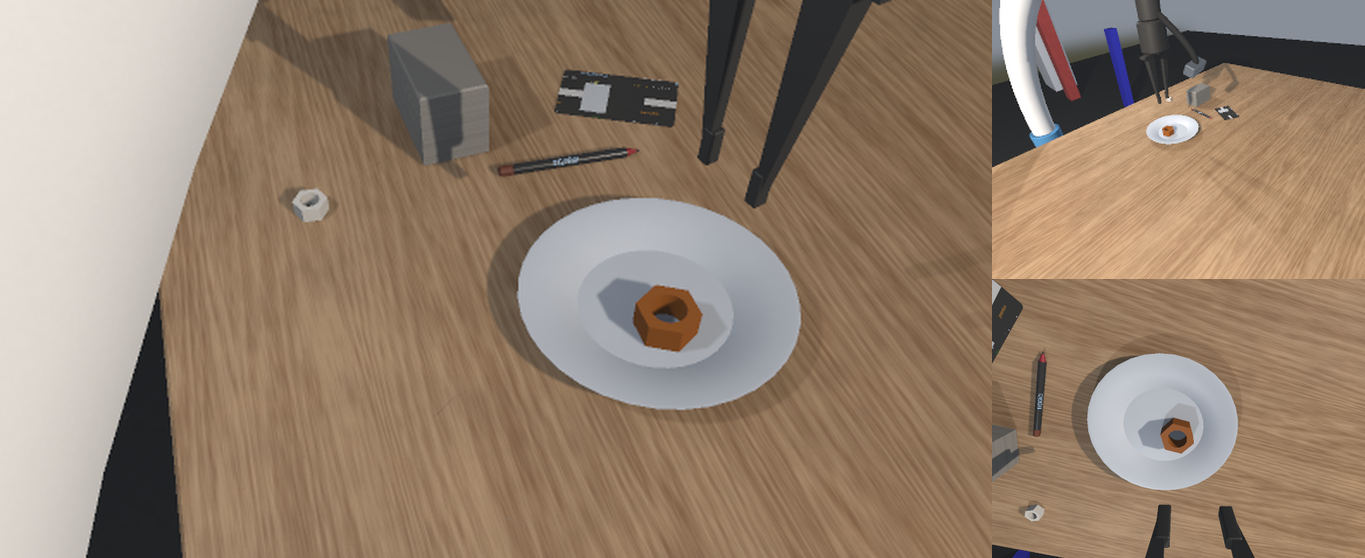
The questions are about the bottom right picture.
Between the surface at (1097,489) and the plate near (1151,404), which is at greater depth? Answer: The surface at (1097,489).
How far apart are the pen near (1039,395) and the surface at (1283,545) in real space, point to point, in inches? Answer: 15.2 inches.
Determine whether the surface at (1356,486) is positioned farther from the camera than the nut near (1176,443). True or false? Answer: True.
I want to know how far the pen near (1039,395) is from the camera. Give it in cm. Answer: 20.4 centimetres.
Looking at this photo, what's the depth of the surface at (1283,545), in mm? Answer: 295 millimetres.
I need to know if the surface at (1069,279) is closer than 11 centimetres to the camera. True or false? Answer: False.
